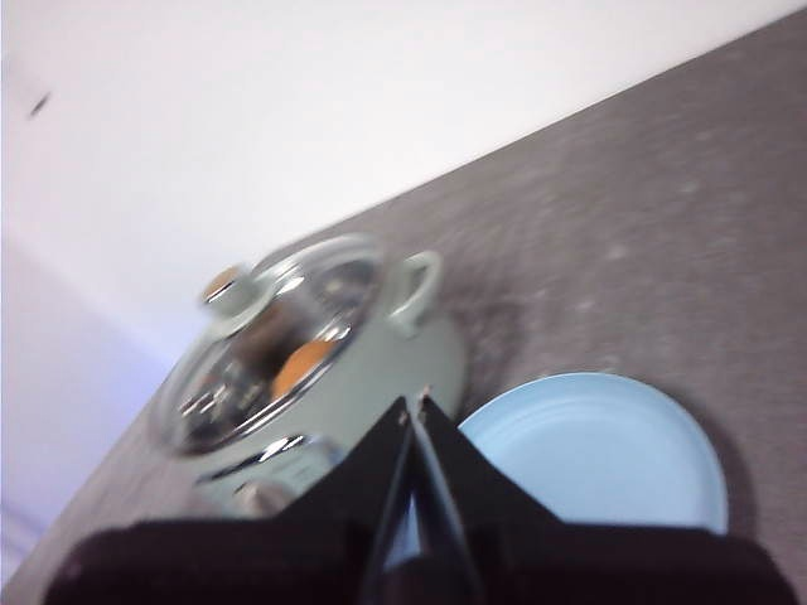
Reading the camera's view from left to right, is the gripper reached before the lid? No.
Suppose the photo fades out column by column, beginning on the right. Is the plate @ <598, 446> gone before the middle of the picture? Yes.
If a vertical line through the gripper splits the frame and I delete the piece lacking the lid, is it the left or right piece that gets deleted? Right.
